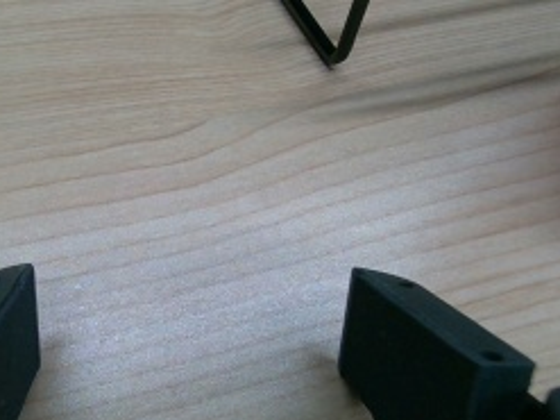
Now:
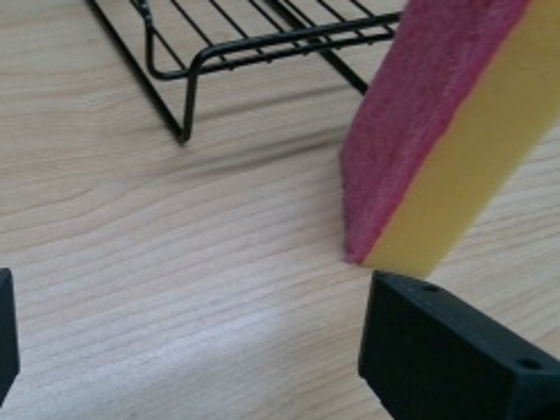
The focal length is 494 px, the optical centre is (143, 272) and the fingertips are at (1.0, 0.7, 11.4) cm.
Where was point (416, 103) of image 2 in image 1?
out of view
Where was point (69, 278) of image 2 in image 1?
[170, 252]
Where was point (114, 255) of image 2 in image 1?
[236, 222]
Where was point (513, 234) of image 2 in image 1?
out of view
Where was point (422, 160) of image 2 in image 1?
out of view
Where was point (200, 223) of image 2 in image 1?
[363, 183]
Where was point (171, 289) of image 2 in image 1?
[322, 280]
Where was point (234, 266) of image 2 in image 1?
[419, 253]
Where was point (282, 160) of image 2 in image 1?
[480, 96]
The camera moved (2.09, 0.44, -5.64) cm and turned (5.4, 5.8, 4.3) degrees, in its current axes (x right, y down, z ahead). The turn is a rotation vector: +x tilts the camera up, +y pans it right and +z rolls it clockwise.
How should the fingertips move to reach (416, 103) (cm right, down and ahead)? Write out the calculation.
In image 1: out of view, so can't triangulate
Estimated depth ≈ 14.5 cm
Right of the camera = (x - centre x) · depth / focal length = (416 - 143) · 14.5 / 494 = 8.0 cm
Down from the camera = (y - centre y) · depth / focal length = (103 - 272) · 14.5 / 494 = -5.0 cm
Offset = (right, down, depth) - fingertips = (8.0, -5.0, 14.5) - (1.0, 0.7, 11.4) = (7.0, -5.7, 3.1) cm
Between the fingers? no
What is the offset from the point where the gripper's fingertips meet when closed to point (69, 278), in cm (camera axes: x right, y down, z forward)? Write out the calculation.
In image 1: (170, 252)
Lens distortion: small
With the camera's turn undone = (170, 252) rotated by (-5.4, -5.8, -4.3) degrees = (120, 298)
Shift in x = 120 - 69 = 51 px
Pixels from centre = 120 - 143 = -23 px
Depth = (focal length · move right - pixels from centre · move ahead) / shift = (494 · 2.09 - (-23) · (-5.64)) / 51 = (1032.46 - 129.72) / 51 = 902.74 / 51 = 17.7 cm
Right of the camera = (x - centre x) · depth / focal length = (69 - 143) · 17.7 / 494 = -2.7 cm
Down from the camera = (y - centre y) · depth / focal length = (278 - 272) · 17.7 / 494 = 0.2 cm
Offset = (right, down, depth) - fingertips = (-2.7, 0.2, 17.7) - (1.0, 0.7, 11.4) = (-3.7, -0.5, 6.3) cm
Between the fingers? no
